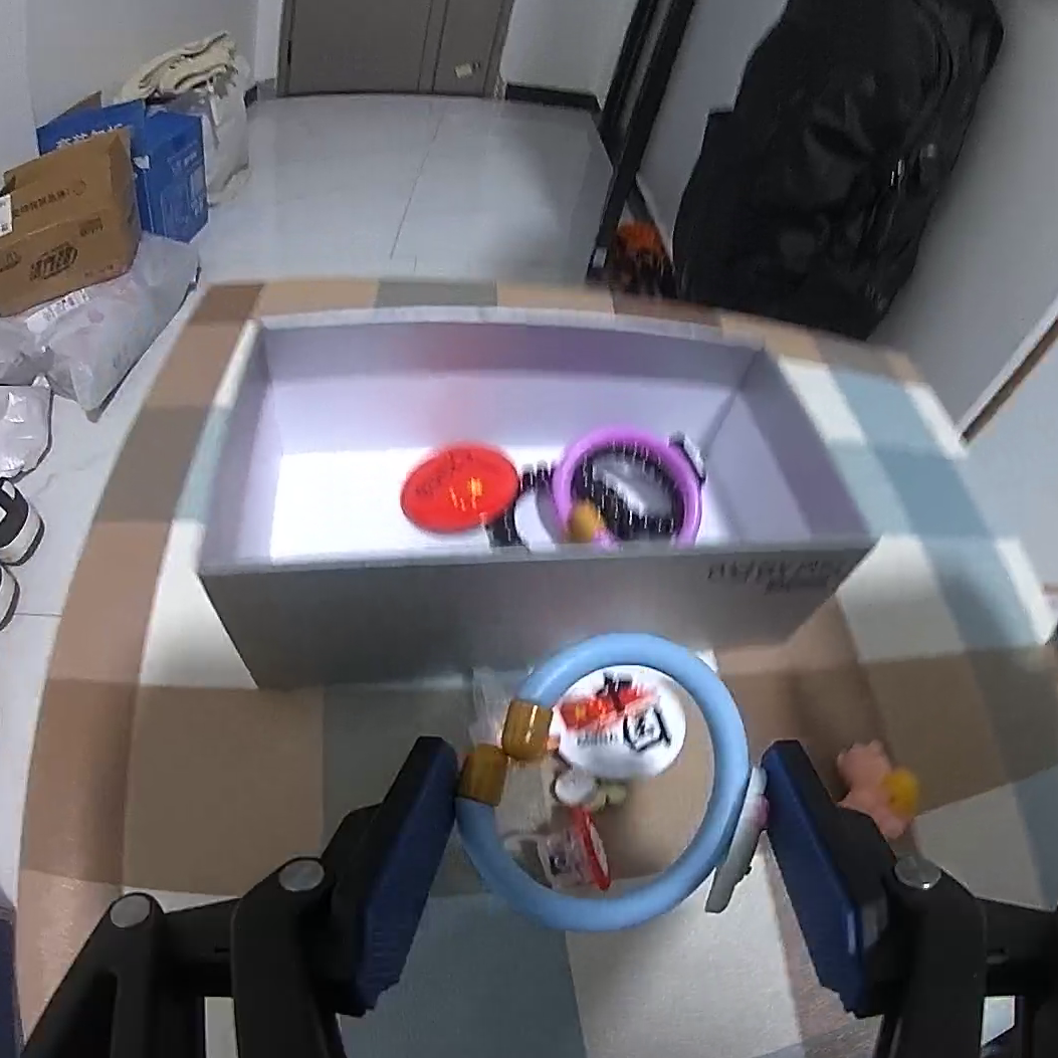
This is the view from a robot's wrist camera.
Prompt: Relative to the round red badge @ (460,489), how far left/right, up/down and forward/back is the open grey cardboard box @ (508,613), using the camera's directions?
Response: right by 1.0 inches, down by 1.6 inches, back by 2.0 inches

Prompt: Compared with 0.7 inches, is the round red badge narrower? Return a boolean.
Response: false

